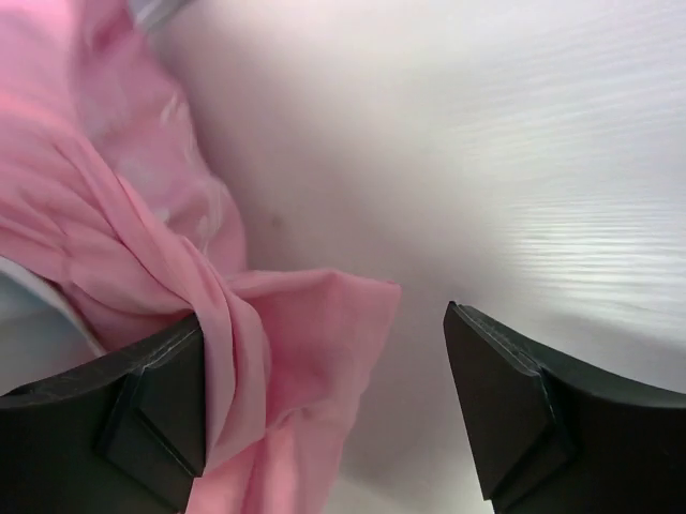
Compute the depth difference, the point at (x=80, y=172) minus the point at (x=654, y=390). Give it in inches.
2.8 in
The point at (x=610, y=379) nearer to the lens than the point at (x=41, y=189)?
Yes
Tell me the distance between the camera and the point at (x=107, y=382). Give it in inches.
3.0 in
How far is the point at (x=118, y=488) to the point at (x=654, y=390) in inches?
3.8 in
Please report the distance between the lens and the point at (x=118, y=488). Give it in inches.
2.9 in
Let me check the distance from the point at (x=107, y=382) to the point at (x=41, y=189). Give it in inches.
3.9 in
